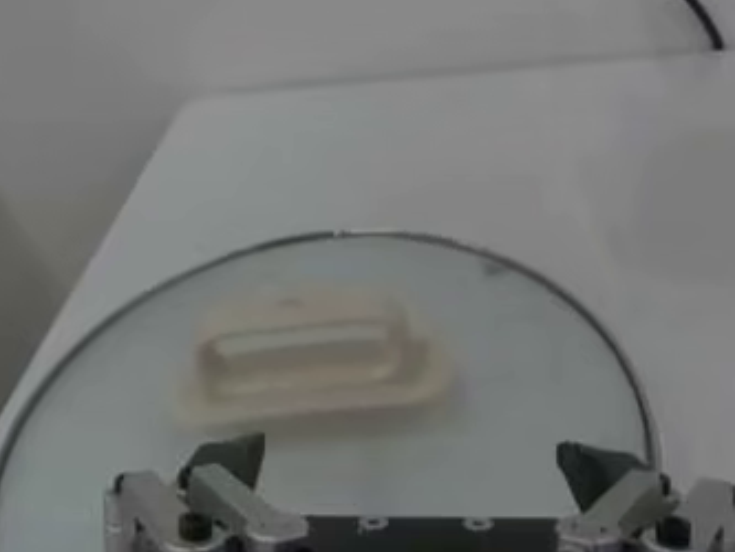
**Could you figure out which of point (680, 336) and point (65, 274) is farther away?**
Point (65, 274).

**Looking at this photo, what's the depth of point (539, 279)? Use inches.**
15 inches.

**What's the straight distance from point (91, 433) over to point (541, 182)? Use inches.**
12 inches.

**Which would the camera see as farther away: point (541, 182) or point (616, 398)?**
Point (541, 182).

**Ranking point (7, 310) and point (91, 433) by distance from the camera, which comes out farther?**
Point (7, 310).

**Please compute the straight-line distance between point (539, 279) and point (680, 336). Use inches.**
3 inches.

